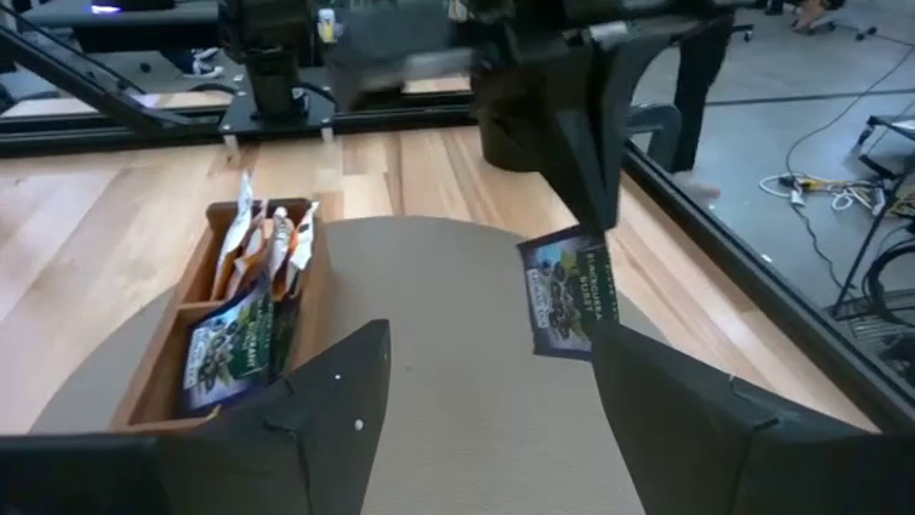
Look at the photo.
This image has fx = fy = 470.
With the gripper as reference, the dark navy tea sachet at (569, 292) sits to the right.
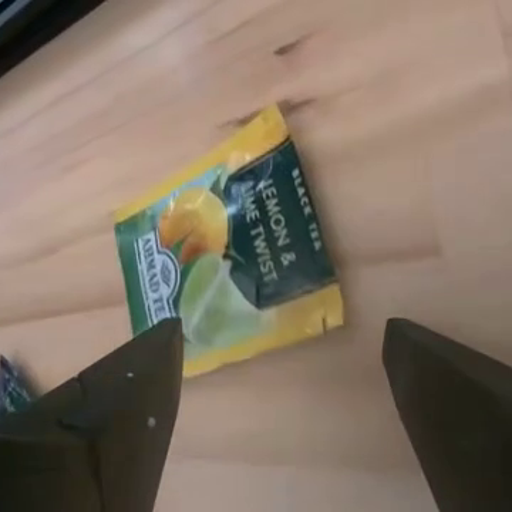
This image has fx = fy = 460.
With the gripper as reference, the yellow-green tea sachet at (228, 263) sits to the left.
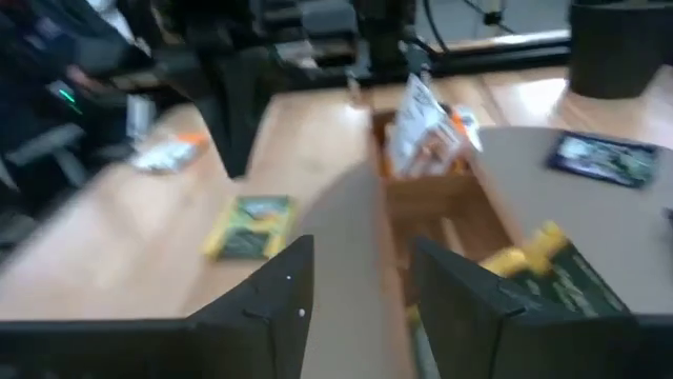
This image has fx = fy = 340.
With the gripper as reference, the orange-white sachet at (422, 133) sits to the right.
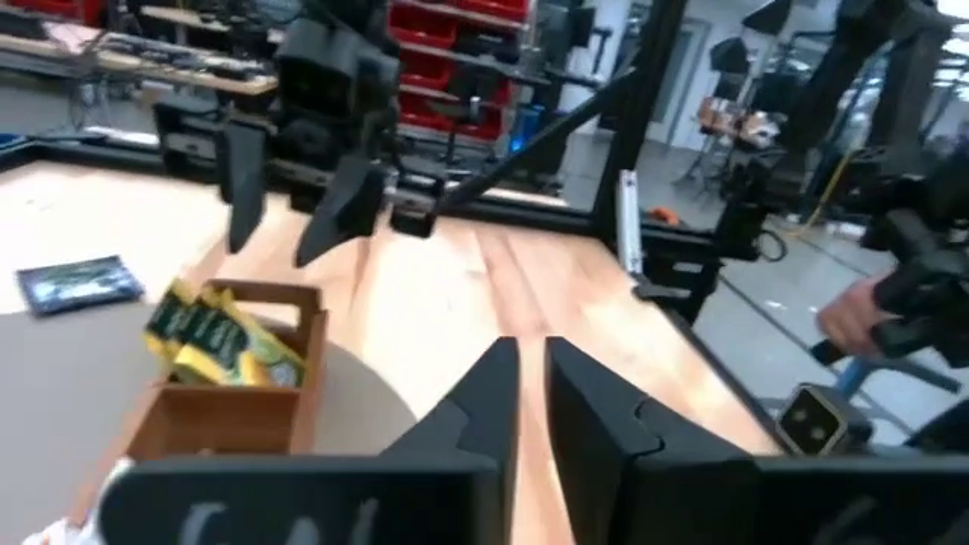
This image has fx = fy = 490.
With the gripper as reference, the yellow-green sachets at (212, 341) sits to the left.
